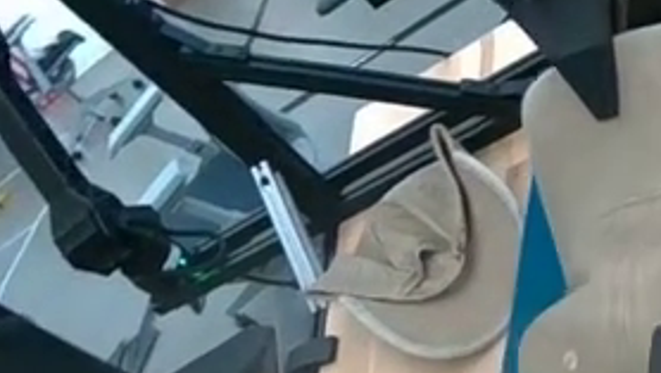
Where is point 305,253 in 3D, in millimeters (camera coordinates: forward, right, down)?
(738, -22, 64)

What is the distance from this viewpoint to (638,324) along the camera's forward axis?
0.339m

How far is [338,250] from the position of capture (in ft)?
2.551

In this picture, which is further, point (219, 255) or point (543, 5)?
point (219, 255)

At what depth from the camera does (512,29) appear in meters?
0.809

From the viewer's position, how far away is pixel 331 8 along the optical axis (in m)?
1.066

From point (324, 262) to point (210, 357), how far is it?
68.8cm

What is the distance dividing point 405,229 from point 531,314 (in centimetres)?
23.2

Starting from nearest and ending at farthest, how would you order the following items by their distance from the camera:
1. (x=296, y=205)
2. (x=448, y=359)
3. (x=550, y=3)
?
(x=550, y=3)
(x=448, y=359)
(x=296, y=205)

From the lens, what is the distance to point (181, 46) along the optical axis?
688mm

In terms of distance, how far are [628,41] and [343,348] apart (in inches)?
15.77

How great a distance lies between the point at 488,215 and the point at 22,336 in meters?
2.307

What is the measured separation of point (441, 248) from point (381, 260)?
5.9cm

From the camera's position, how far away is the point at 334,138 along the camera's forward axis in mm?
894

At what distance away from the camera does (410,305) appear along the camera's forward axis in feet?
2.014

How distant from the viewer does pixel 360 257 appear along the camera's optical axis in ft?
2.260

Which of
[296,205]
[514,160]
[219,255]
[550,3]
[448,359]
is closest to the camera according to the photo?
[550,3]

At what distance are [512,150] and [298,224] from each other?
0.216 m

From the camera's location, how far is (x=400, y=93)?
2.288ft

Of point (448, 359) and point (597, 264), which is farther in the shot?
point (448, 359)

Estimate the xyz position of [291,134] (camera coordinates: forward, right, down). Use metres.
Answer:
(0.794, -0.037, -0.052)

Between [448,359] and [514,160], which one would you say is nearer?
[448,359]

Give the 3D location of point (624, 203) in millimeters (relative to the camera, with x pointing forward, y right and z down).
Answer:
(355, 140, 8)
